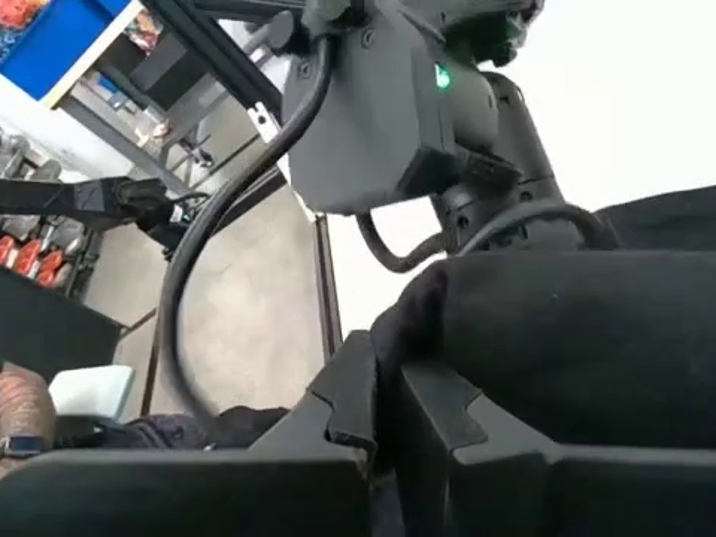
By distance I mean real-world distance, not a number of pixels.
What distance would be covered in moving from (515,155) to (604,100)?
0.26 metres

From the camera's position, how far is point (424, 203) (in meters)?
0.48

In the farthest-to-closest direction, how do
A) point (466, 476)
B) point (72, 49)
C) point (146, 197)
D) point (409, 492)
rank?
point (72, 49) > point (146, 197) > point (409, 492) > point (466, 476)

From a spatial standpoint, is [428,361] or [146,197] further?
[146,197]

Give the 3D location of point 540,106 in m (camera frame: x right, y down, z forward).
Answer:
(0.171, -0.152, 0.463)

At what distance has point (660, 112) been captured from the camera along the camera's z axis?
0.38m

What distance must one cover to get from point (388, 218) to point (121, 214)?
361mm

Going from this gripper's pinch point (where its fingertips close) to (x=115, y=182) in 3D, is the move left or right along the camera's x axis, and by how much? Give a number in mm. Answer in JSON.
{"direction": "left", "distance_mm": 324}

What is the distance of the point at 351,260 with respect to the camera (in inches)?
19.44

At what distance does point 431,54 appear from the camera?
0.16 m

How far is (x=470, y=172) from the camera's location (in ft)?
0.64

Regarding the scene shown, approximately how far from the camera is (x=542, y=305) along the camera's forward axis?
0.09 metres

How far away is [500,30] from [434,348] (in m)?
0.17

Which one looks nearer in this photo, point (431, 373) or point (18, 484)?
point (18, 484)

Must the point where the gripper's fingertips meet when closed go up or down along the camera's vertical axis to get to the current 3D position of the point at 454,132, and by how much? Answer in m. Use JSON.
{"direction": "up", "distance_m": 0.067}

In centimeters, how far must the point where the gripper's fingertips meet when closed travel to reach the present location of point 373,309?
33.0

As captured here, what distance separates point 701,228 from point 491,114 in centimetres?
19.5

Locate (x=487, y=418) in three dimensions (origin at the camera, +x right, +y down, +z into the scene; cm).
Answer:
(1.8, 2.0, 6.7)

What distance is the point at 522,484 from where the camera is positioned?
0.04m

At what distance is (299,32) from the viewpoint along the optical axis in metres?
0.18

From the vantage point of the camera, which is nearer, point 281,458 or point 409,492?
point 281,458

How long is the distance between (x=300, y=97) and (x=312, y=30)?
25mm

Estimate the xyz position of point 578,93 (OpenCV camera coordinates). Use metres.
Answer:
(0.196, -0.157, 0.443)

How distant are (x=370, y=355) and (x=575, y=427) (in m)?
0.04

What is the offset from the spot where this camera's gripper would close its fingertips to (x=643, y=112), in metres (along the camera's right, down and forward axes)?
(0.220, -0.141, 0.281)

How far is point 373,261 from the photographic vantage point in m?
0.47

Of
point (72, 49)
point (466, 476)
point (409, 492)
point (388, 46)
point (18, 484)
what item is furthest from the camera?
point (72, 49)
